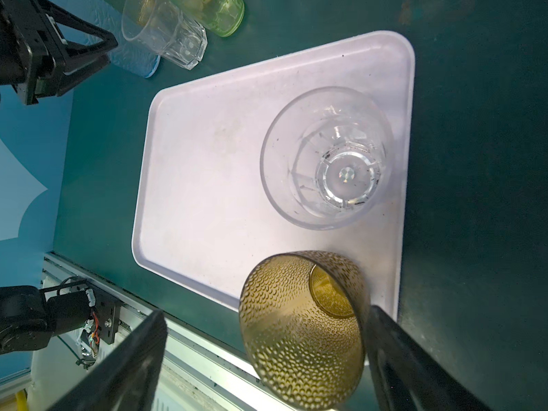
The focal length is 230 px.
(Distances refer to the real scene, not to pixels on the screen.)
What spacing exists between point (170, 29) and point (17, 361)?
854 mm

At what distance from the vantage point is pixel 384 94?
207 mm

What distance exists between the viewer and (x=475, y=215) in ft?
0.58

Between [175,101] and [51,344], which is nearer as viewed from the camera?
[175,101]

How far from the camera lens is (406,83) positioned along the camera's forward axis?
0.653 feet

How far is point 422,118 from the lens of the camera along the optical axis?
0.639 feet

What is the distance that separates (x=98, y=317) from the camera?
41.3cm

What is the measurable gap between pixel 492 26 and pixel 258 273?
24.4 cm

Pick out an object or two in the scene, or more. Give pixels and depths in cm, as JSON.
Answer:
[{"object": "brown tumbler", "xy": [303, 338], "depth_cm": 18.5}, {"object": "tray", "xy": [207, 170], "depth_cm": 31.2}]

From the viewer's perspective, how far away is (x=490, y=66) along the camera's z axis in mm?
175

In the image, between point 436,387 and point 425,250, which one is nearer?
point 436,387

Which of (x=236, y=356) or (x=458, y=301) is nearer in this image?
(x=458, y=301)

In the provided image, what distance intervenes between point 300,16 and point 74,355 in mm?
701

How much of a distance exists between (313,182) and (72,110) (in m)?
0.74

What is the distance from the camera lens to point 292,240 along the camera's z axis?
247 mm

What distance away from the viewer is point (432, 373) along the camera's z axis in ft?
0.23

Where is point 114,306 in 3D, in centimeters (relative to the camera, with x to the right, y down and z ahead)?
(-27.4, 16.1, 39.1)

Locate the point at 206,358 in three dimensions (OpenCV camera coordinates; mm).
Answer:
(-87, 181, 301)
